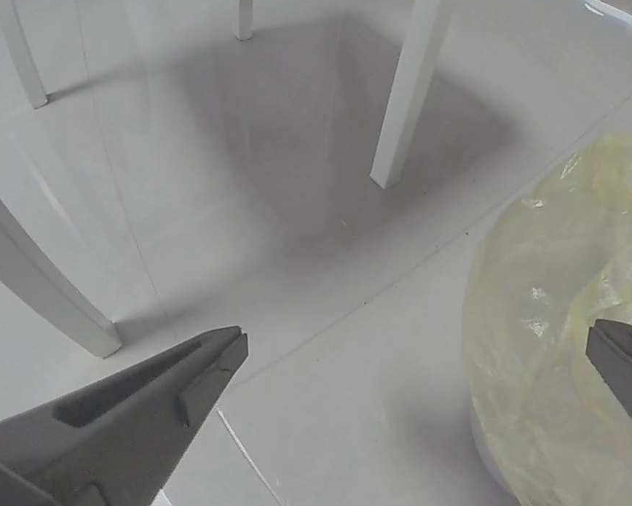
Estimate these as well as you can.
1. Can you tell how far the point at (241, 477) is from the camera? Answer in mm. Just the number.
293
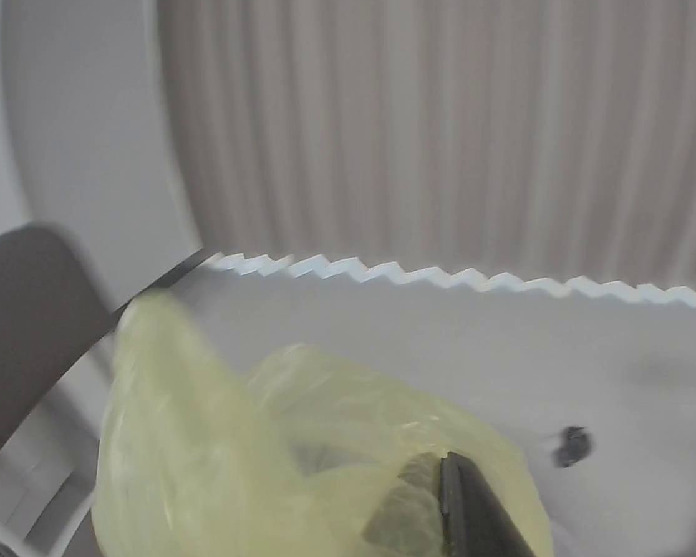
2. Can you tell how far the point at (693, 435) is from the camera? Answer in mm. Just the number.
556
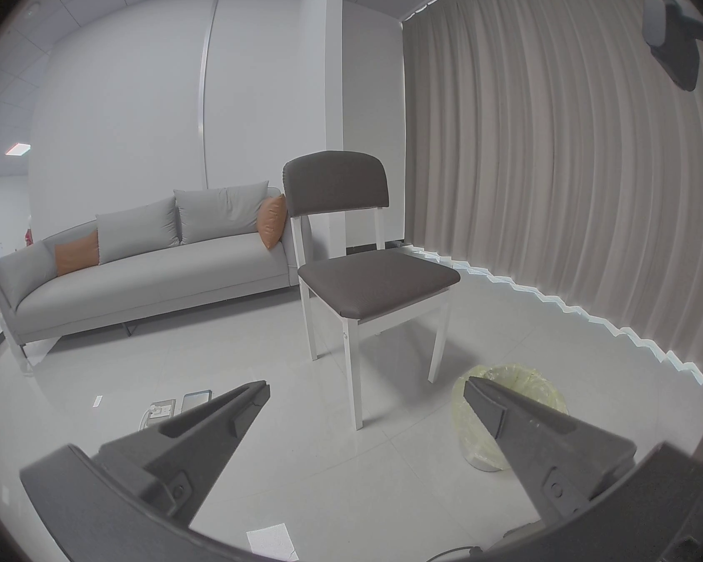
3. Can you tell how far the point at (429, 178) is from the camera? Answer in mm. Just the number.
1985
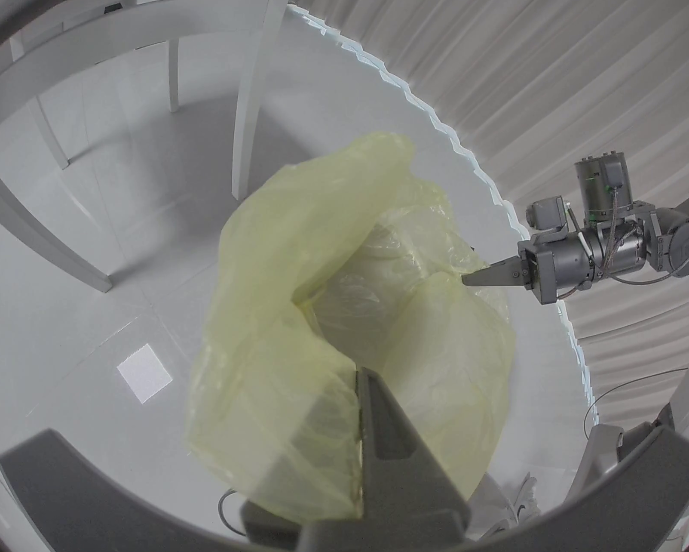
4. Can you tell how far the point at (168, 365) is from the camera? Answer in mm. Just the number.
315
